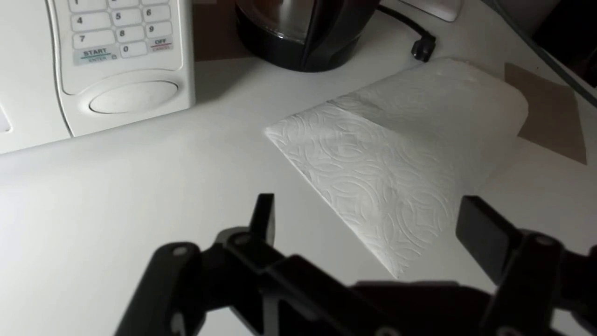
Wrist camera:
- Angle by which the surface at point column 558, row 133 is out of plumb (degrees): 90°
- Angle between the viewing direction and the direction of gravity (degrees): 38°
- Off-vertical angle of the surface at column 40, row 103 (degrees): 2°
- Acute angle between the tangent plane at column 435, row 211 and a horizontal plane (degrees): 13°
